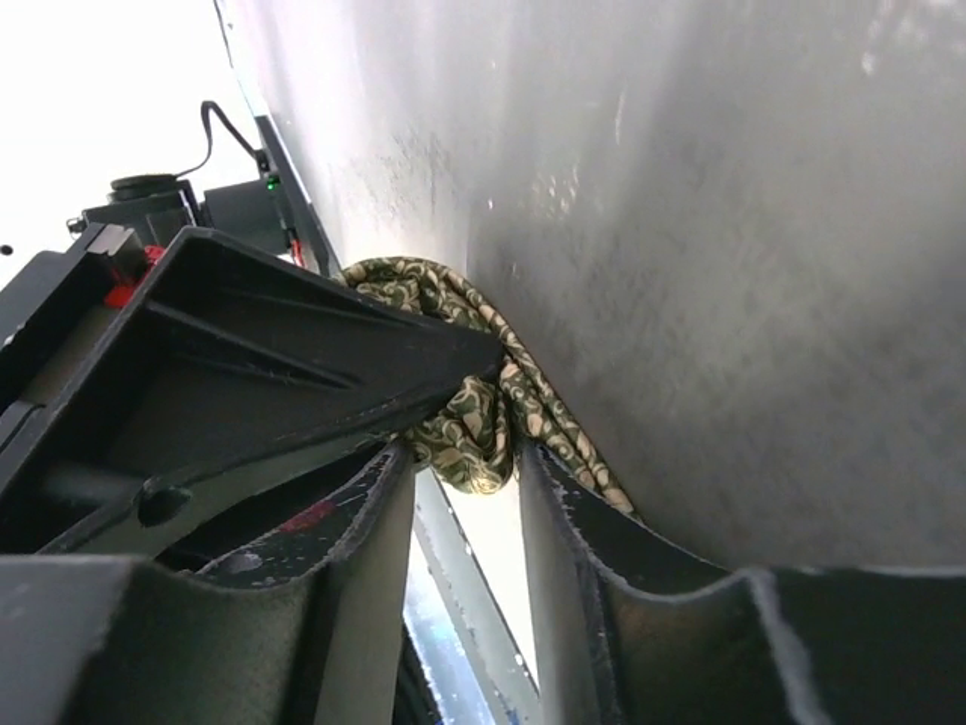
Operator: Could you estimate how far the fabric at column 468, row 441 is from the fingertips of the gripper? Tell me briefly.
Robot: About 0.5 inches.
